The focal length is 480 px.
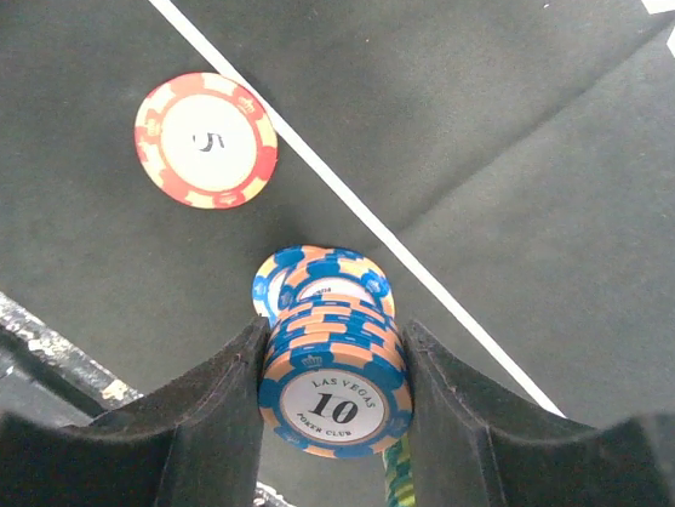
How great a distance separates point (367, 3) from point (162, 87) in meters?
0.06

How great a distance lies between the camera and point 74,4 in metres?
0.14

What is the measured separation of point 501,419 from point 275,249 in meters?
0.11

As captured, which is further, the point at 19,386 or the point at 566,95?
the point at 19,386

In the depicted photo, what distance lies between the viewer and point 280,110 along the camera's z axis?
0.476 feet

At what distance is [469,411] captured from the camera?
78 mm

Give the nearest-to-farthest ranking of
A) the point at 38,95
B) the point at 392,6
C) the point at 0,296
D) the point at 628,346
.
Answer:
the point at 392,6
the point at 38,95
the point at 628,346
the point at 0,296

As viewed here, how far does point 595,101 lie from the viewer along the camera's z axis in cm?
13.5

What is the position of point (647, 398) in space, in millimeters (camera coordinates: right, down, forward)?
(122, 57, 182)

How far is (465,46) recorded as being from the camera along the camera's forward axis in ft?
0.43

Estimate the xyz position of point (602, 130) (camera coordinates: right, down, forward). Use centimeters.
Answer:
(7.8, -3.6, 13.9)

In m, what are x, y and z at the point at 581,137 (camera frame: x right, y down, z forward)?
(0.072, -0.034, 0.140)

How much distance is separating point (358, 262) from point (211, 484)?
8.9 centimetres

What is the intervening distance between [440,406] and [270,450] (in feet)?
0.49

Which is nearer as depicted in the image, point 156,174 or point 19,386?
point 156,174

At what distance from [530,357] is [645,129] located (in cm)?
8.8

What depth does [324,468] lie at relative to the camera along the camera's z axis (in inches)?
8.63

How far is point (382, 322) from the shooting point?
12.7cm

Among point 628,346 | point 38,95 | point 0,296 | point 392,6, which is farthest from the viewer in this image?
point 0,296

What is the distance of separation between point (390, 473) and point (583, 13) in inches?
5.87

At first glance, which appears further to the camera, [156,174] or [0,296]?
[0,296]

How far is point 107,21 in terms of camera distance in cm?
13.7

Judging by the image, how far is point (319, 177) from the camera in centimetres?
15.3
